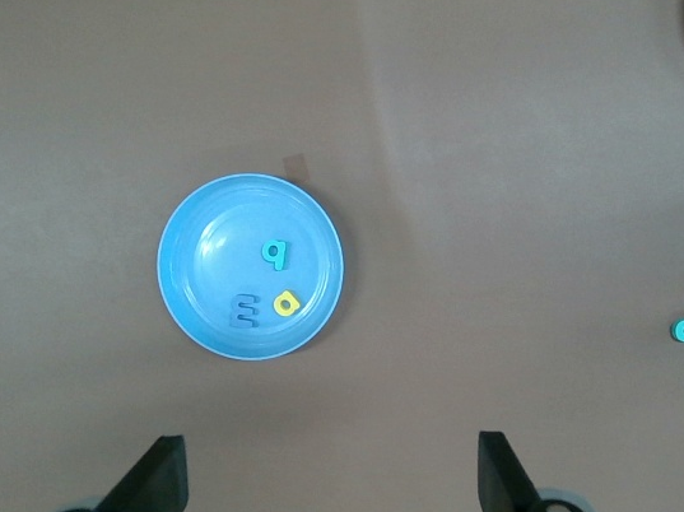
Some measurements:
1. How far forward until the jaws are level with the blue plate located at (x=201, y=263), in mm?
379mm
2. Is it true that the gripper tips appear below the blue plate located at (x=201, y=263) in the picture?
yes
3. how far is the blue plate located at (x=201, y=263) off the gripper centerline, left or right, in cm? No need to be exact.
17cm left
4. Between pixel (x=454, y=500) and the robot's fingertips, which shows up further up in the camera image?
the robot's fingertips
